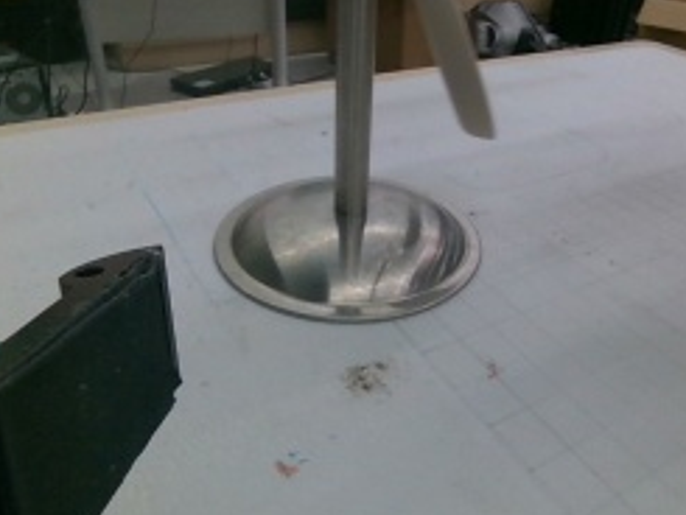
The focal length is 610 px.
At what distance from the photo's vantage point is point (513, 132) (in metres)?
0.491

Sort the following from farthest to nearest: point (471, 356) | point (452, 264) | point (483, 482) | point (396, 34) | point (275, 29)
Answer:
point (396, 34) > point (275, 29) > point (452, 264) > point (471, 356) > point (483, 482)

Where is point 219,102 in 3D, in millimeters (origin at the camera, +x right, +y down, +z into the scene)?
(-106, -136, 539)

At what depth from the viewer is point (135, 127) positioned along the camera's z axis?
0.489m

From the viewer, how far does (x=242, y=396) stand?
0.844 ft

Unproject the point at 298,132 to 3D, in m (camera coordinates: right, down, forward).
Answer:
(-0.034, -0.099, 0.484)

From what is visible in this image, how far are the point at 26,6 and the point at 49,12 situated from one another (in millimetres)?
82

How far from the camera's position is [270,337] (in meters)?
0.286

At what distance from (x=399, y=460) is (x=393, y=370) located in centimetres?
4.7

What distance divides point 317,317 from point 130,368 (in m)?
0.215

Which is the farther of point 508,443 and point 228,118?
point 228,118

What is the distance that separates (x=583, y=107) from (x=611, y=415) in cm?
38.3

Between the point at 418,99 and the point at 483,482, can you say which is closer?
the point at 483,482

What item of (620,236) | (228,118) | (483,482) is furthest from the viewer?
(228,118)

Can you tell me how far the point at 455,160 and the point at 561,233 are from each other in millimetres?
113

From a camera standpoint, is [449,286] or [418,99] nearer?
[449,286]

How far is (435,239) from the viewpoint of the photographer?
13.70 inches

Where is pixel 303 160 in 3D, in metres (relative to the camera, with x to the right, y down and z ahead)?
(-0.027, -0.070, 0.443)

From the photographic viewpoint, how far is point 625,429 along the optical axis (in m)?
0.237

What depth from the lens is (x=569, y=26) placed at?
2970 mm

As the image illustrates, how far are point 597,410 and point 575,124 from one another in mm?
333

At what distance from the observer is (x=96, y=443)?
0.074m

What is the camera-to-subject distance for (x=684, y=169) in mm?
439
